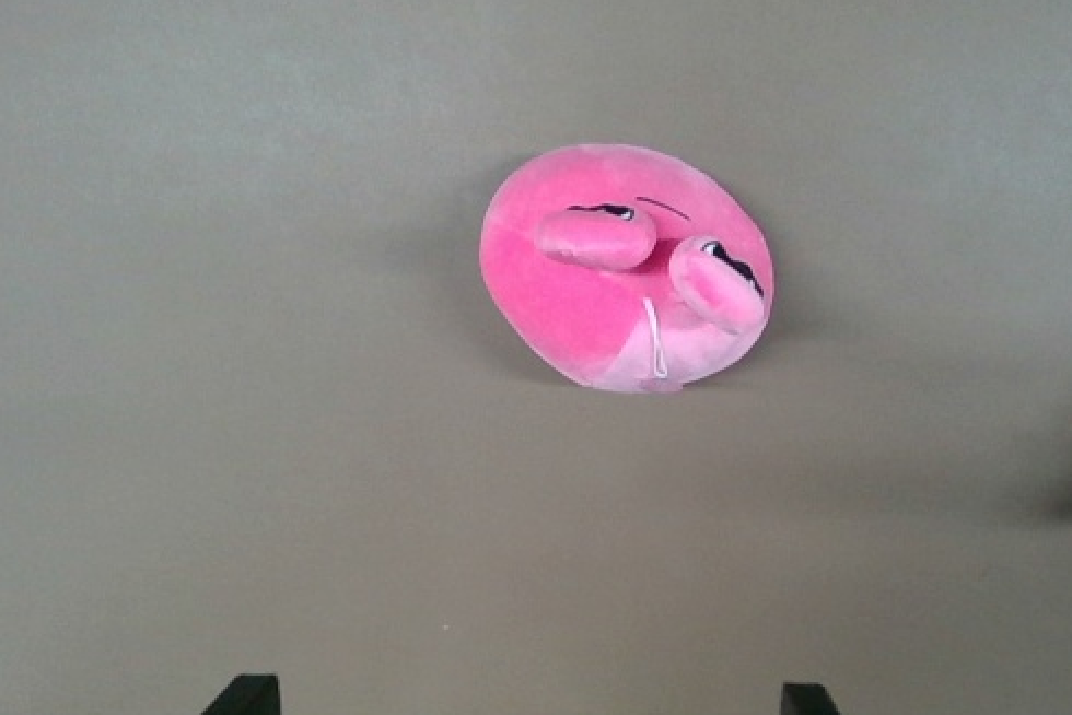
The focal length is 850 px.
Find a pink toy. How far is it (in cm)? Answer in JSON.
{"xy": [624, 263], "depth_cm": 43.2}
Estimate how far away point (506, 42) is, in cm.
57.2
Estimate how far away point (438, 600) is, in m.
0.665
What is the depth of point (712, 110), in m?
0.580
